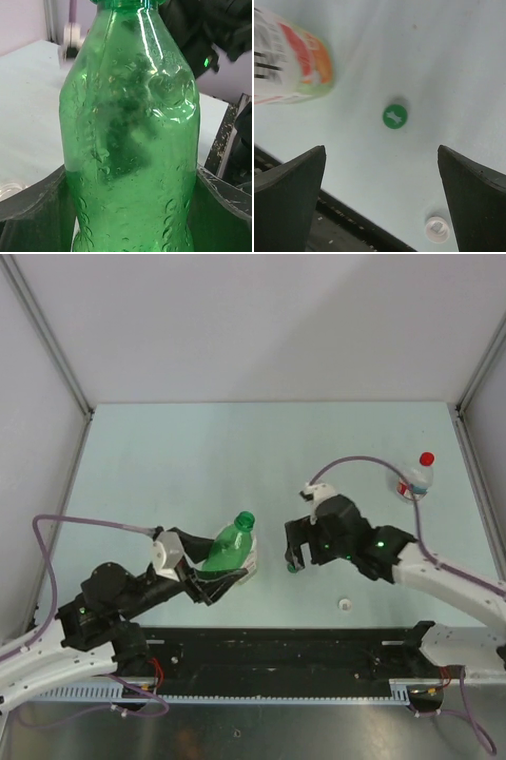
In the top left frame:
**Question:** What's the camera's distance to the green bottle at (127, 138)? Round it. Answer in a sentence.
**Answer:** The distance from the camera to the green bottle at (127, 138) comes out to 0.09m.

**Question:** Please report the distance between the lens and the spot at (193, 222). Round it. Answer in a sentence.
**Answer:** By my estimate, the spot at (193, 222) is 0.12m from the camera.

**Question:** Can you tell me which is farther away, the spot at (177, 209) or the spot at (29, 25)? Answer in a sentence.
**Answer:** Of the spot at (177, 209) and the spot at (29, 25), the camera is farther from the spot at (29, 25).

**Question:** what is distance between the spot at (134, 44) and the green bottle at (127, 138)
Round it. Answer in a sentence.
**Answer:** The green bottle at (127, 138) lies at a distance from the spot at (134, 44) of about 0.04m.

**Question:** Let me know the depth of the spot at (134, 44). Round it. Answer in a sentence.
**Answer:** The camera is separated from the spot at (134, 44) by 0.10m.

**Question:** Checking: how far is the spot at (29, 25) from the spot at (232, 214)? Round it. Answer in a sentence.
**Answer:** As the crow flies, the spot at (29, 25) to the spot at (232, 214) is 0.97m.

**Question:** Estimate how far from the lens the spot at (210, 207) is. Round it. Answer in a sentence.
**Answer:** Measured from the camera, the spot at (210, 207) is 0.09m away.

